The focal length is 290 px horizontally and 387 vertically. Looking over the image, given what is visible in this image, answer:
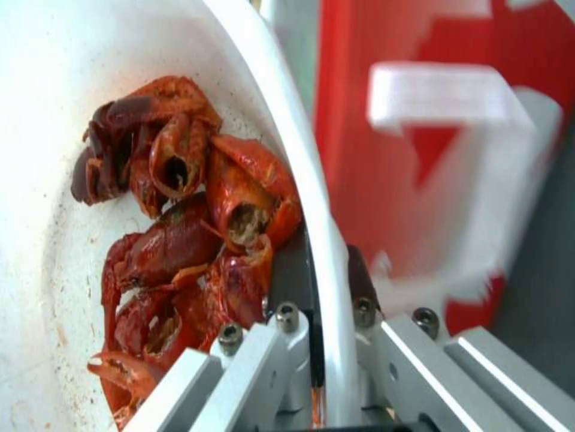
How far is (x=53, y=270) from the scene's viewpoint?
0.615 feet

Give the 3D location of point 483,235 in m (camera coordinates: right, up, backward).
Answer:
(0.203, -0.015, -0.300)

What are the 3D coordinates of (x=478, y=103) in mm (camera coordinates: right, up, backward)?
(160, 71, -242)

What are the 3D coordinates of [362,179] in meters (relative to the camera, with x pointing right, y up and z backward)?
(0.060, 0.022, -0.233)

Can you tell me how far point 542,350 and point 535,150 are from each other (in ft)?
0.525

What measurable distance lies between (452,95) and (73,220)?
285mm

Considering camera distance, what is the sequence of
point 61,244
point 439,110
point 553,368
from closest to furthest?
point 61,244 < point 439,110 < point 553,368

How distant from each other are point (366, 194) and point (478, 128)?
0.111 meters

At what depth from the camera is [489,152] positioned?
0.263m

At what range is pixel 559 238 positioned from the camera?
0.301 m

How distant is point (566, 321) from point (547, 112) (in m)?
0.158

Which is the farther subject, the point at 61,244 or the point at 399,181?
the point at 399,181

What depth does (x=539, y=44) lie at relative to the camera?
0.247 meters

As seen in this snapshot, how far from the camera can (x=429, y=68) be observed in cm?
22.4

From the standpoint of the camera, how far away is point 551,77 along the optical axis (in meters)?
0.259

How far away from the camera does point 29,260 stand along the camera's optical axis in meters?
0.185

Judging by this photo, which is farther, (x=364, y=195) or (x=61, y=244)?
(x=364, y=195)

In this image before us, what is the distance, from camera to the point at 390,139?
0.754 feet

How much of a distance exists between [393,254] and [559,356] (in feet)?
0.635

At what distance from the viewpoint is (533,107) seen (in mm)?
264

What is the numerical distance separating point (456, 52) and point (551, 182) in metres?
0.178

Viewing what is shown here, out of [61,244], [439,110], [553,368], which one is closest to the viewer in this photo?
[61,244]
